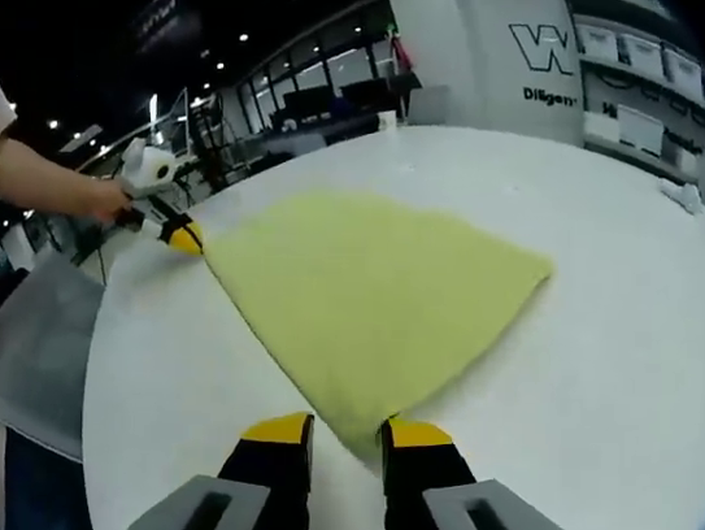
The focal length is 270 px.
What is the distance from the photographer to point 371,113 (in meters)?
2.396

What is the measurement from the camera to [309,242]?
308 mm

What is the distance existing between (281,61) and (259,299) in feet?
19.799

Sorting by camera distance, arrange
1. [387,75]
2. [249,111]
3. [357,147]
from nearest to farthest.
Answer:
[357,147] < [387,75] < [249,111]

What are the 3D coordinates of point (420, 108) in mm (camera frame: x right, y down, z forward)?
(616, -1433, 2164)

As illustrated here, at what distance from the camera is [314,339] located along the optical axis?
0.185m

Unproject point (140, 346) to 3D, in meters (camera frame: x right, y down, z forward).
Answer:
(-0.226, 0.081, 0.221)

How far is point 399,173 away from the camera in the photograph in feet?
1.572

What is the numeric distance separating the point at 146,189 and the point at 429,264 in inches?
14.68

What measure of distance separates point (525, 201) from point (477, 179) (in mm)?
105

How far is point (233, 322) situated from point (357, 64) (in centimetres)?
444.1

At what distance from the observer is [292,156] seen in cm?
261.6

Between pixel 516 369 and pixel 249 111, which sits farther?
pixel 249 111

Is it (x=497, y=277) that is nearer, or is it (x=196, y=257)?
(x=497, y=277)

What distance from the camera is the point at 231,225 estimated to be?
443 millimetres

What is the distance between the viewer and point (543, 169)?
41.8 centimetres

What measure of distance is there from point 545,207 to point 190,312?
0.447m

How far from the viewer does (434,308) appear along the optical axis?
18.4 centimetres

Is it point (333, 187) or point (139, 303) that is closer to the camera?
point (139, 303)

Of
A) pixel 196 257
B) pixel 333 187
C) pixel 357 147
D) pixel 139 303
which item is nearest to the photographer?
pixel 139 303

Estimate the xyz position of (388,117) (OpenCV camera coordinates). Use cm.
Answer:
(14.5, -58.2, 96.6)

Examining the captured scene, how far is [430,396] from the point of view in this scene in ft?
0.440

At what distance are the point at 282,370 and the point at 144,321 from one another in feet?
0.723
